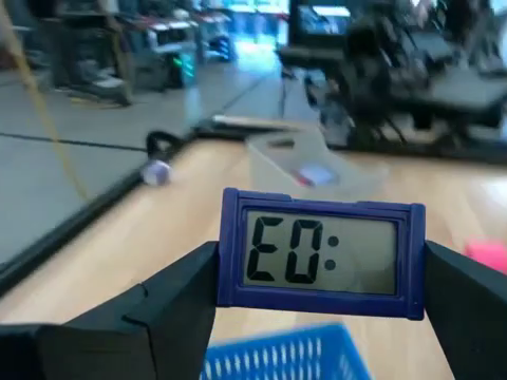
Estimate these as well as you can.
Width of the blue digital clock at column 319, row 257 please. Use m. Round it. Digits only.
0.03
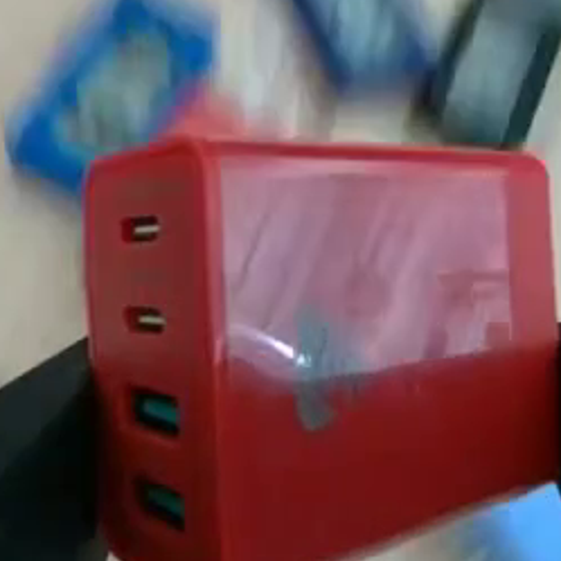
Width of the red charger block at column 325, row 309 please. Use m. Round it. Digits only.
0.06
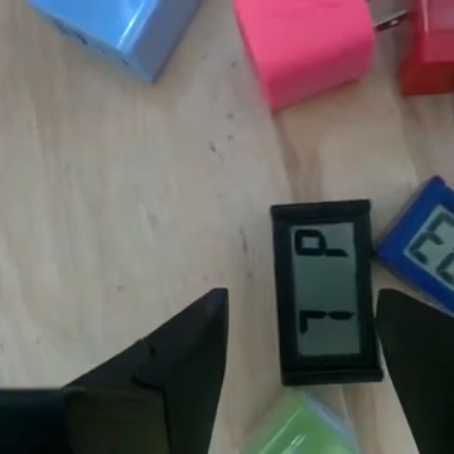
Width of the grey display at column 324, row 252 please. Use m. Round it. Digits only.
0.02
